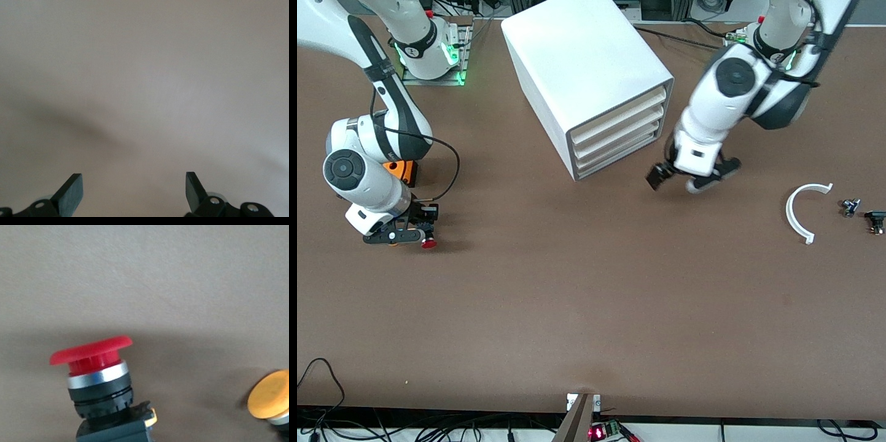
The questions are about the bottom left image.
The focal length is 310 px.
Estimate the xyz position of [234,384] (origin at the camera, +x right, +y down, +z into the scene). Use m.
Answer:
(0.061, 0.035, 0.209)

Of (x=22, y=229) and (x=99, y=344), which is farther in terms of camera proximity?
(x=22, y=229)

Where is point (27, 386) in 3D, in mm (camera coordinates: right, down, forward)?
(-78, 35, 205)

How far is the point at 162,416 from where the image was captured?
21.0cm

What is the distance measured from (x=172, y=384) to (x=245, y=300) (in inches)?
2.87

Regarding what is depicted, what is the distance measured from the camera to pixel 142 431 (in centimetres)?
13.5

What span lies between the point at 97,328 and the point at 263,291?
0.359ft

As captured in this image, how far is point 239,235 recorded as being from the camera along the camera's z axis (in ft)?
0.655

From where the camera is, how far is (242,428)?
212 millimetres

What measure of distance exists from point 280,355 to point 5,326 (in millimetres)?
182

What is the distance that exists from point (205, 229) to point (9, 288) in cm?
12.8

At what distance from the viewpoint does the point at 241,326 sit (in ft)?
0.673

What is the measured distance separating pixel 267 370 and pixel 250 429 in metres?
0.044

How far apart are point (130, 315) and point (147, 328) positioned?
1.3cm

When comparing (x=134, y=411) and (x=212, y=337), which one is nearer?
(x=134, y=411)

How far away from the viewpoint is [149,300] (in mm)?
202

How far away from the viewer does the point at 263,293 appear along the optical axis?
203 millimetres

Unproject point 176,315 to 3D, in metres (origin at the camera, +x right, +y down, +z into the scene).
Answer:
(0.021, -0.012, 0.203)

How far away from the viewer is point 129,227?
0.198 meters

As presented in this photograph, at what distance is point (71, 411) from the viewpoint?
0.208m
